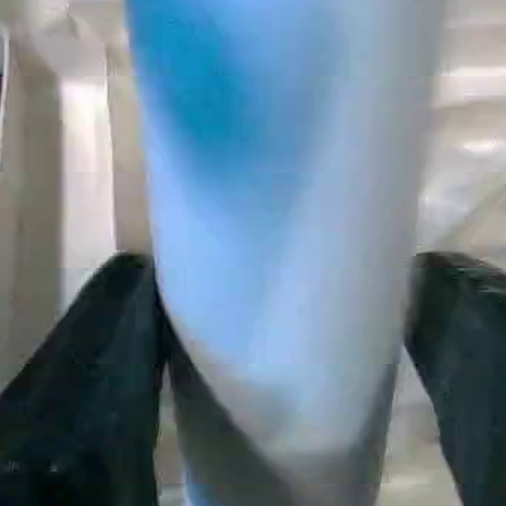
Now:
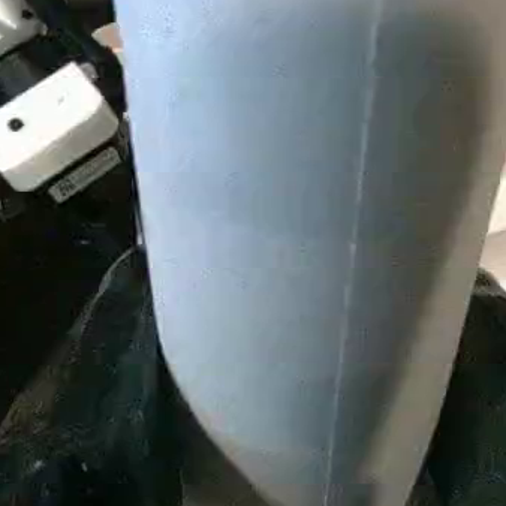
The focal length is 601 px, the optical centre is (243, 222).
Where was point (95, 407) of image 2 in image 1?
on the gripper
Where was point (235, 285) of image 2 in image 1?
moved
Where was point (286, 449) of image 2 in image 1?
moved
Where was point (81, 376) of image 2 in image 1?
on the gripper
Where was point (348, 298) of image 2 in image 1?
moved
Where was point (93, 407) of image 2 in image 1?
on the gripper
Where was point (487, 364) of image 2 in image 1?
on the gripper
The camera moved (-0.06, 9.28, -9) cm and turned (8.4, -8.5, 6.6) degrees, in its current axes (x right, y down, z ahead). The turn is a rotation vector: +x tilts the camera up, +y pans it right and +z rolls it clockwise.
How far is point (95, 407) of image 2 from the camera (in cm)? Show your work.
In image 1: it moves with the camera, so can't triangulate
Depth: about 6.0 cm
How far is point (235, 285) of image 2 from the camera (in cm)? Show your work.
In image 1: it moved, so can't triangulate
Depth: about 5.8 cm
